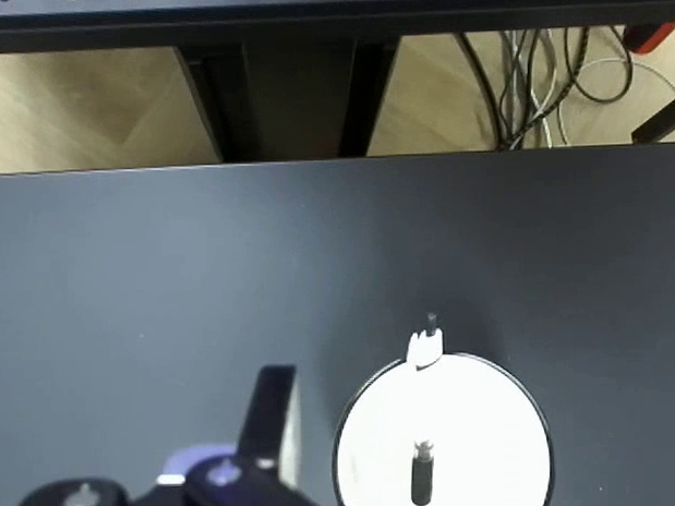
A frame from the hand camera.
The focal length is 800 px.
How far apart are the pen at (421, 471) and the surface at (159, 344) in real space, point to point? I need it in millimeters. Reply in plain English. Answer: Estimated: 161 millimetres.
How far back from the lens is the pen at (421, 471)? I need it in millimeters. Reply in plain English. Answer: I'd estimate 338 millimetres.
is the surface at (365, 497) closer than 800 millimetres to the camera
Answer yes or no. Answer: yes
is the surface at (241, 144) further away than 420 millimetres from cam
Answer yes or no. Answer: yes
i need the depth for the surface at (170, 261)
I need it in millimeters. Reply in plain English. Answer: 429 millimetres, roughly.
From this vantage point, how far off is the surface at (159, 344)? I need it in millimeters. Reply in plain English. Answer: Around 422 millimetres.
